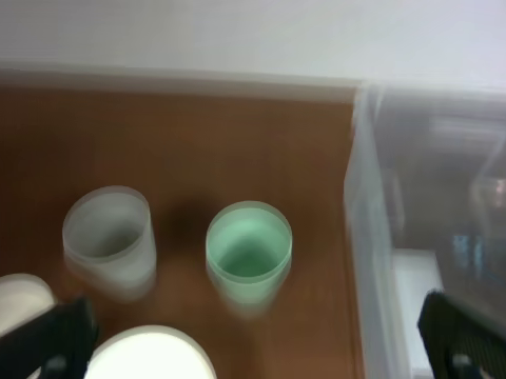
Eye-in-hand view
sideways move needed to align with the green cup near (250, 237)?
0.5 inches to the left

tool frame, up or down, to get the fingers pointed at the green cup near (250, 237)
Down

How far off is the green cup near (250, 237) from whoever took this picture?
Around 14.4 inches

